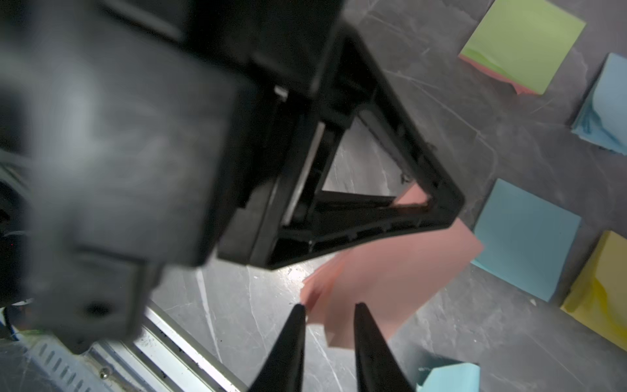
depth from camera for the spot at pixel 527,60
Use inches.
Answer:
7.5 in
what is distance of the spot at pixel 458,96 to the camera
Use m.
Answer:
0.206 m
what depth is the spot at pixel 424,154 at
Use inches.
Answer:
3.1 in
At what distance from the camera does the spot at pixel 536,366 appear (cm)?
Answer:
19.8 cm
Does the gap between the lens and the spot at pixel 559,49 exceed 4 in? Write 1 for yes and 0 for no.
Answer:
1
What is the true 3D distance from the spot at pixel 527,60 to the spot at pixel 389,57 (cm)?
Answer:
11.8 cm
